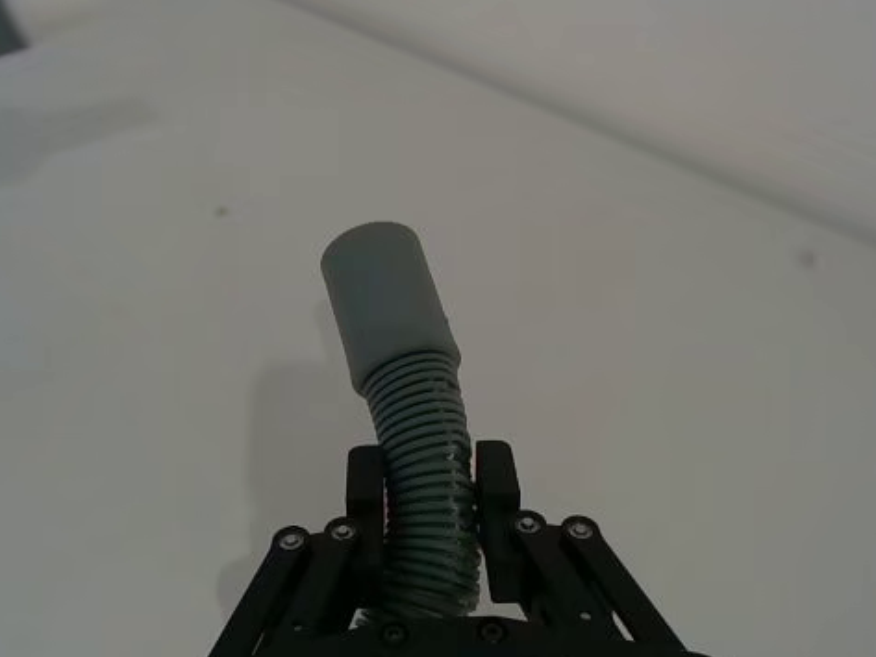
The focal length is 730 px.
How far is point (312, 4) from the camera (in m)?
0.422
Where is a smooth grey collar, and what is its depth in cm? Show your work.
Pixel: (386, 302)
Opposite edges: (335, 316), (435, 288)
Size in the image = √((435 - 335)² + (316 - 288)²) = 104 px
True size ≈ 2.6 cm
Depth = focal length × true size / size in the image = 730 × 2.6 / 104 = 18.2 cm
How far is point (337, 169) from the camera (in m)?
0.353
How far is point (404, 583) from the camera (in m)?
0.154
